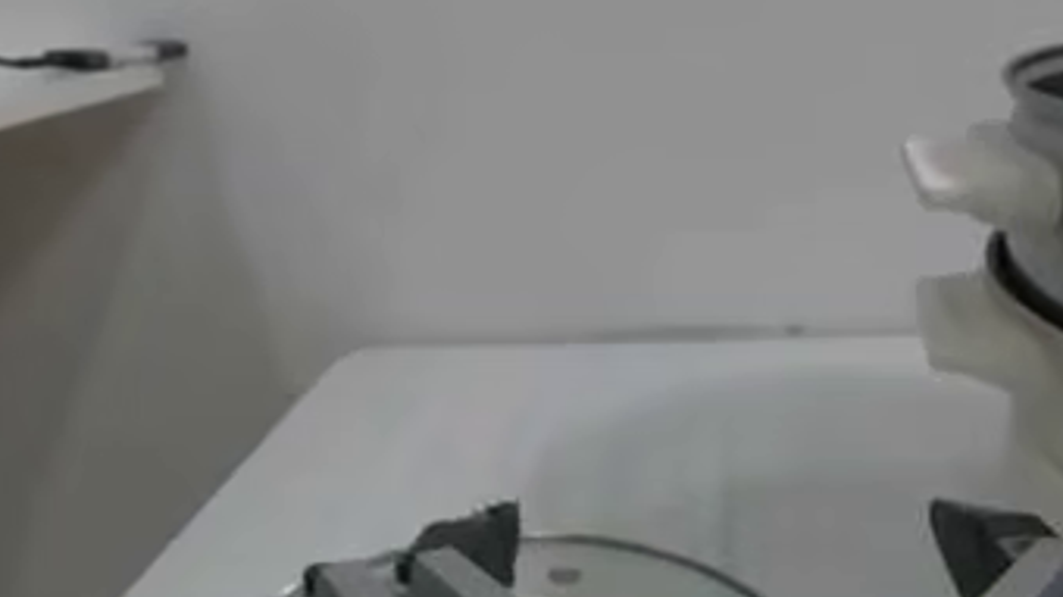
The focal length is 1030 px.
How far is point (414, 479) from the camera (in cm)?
55.8
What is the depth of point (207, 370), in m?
0.765
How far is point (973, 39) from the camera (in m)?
0.657
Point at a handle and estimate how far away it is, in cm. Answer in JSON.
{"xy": [983, 179], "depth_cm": 33.9}
